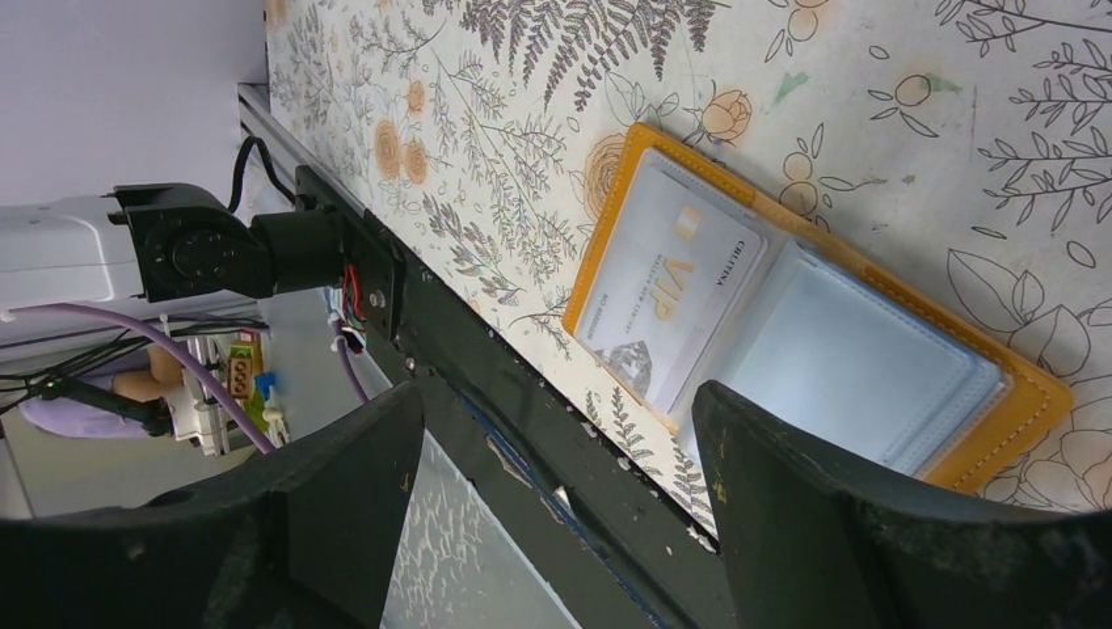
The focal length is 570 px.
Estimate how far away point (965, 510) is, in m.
0.062
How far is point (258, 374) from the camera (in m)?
0.806
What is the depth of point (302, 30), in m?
0.460
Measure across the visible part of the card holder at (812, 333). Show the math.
Real span: about 15.6 cm
Edges: (592, 239), (981, 482)
Apparent span = sqrt((981 - 592)^2 + (482 - 239)^2) = 459 px
